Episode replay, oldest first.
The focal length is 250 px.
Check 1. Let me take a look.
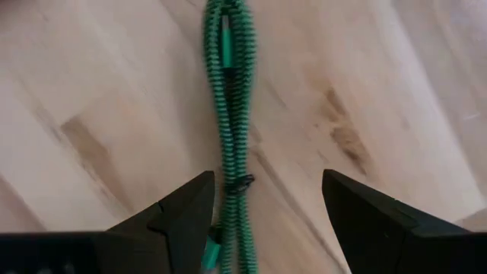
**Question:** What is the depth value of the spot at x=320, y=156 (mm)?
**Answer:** 131

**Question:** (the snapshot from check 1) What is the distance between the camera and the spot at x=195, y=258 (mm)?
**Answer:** 81

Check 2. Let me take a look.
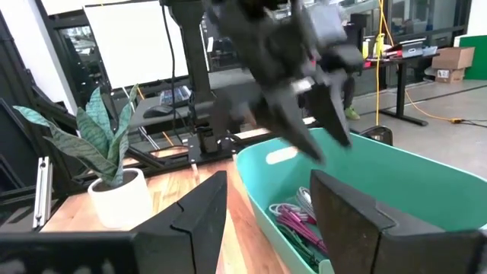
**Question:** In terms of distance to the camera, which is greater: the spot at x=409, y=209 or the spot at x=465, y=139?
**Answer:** spot at x=465, y=139

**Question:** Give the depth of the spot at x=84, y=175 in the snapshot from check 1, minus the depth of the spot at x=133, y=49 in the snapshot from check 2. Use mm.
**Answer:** -2365

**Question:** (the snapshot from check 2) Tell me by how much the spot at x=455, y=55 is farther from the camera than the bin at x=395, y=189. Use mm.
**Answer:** 3363

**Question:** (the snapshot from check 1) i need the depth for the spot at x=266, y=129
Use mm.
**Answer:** 129

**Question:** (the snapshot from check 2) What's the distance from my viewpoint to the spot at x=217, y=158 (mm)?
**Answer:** 627

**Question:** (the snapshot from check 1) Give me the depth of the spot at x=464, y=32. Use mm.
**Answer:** 117

